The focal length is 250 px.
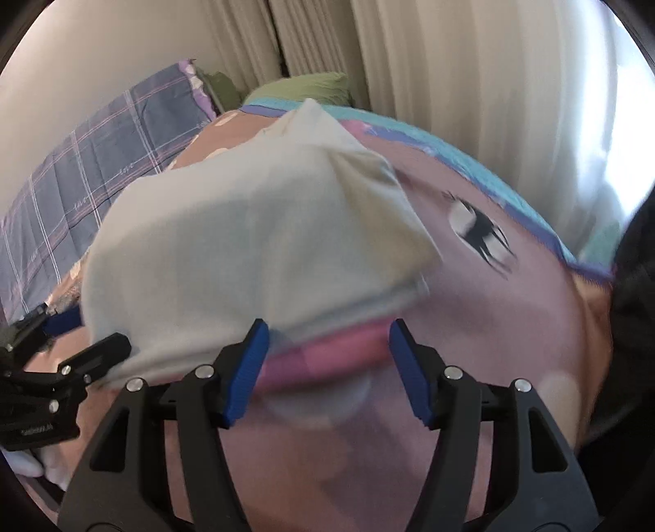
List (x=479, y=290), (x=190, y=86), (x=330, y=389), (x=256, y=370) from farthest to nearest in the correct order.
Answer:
(x=190, y=86) → (x=479, y=290) → (x=330, y=389) → (x=256, y=370)

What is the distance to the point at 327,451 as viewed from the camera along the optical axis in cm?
9.9

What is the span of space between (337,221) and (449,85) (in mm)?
601

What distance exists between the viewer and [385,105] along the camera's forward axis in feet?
2.083

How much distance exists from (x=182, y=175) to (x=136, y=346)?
0.138 m

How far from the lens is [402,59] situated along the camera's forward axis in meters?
0.482

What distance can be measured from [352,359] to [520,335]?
11.4 centimetres

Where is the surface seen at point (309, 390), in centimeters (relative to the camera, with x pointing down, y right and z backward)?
(6.9, -1.0, -12.1)

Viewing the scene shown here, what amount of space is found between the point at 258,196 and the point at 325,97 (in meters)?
0.525

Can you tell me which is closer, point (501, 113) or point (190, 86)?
point (501, 113)

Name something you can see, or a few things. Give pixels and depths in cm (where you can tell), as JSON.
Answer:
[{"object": "plaid blue pillow", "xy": [82, 172]}, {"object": "pink garment", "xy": [328, 356]}, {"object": "green pillow", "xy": [303, 88], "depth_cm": 54.0}]

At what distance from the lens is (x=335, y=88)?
1.724 feet

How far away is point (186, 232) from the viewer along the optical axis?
0.442 ft

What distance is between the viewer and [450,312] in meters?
0.141

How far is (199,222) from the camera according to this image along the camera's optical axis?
0.446ft

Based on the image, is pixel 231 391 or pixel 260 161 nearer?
pixel 231 391

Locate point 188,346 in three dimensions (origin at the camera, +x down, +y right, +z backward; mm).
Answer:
(46, -74, -114)

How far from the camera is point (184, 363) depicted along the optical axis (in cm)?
11.2
